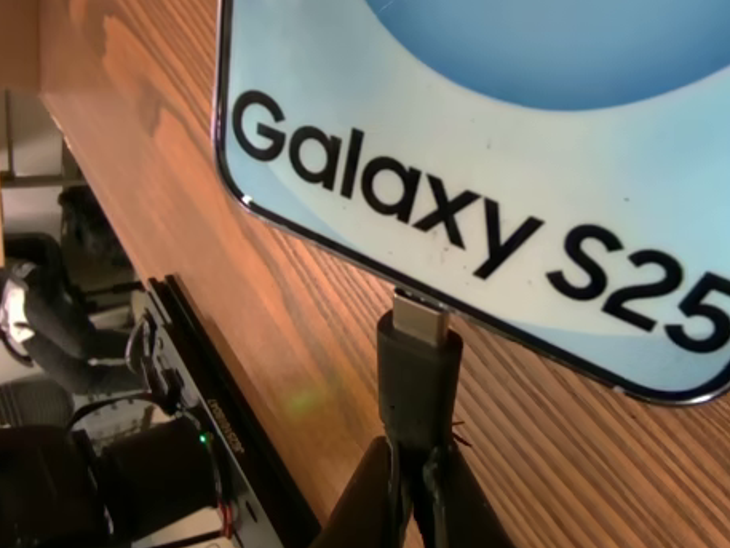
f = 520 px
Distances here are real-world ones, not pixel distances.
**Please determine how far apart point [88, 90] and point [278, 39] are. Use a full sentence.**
The vector from point [88, 90] to point [278, 39] has a length of 53.4 centimetres.

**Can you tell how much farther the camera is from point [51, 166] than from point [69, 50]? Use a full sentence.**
Point [51, 166] is farther from the camera than point [69, 50] by 146.8 centimetres.

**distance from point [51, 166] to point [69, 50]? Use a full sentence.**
Measured point to point, point [51, 166] and point [69, 50] are 170.6 centimetres apart.

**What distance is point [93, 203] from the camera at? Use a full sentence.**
Point [93, 203] has a depth from the camera of 206.0 centimetres.

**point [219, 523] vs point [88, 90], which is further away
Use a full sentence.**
As for point [219, 523] and point [88, 90], the farther away is point [88, 90].

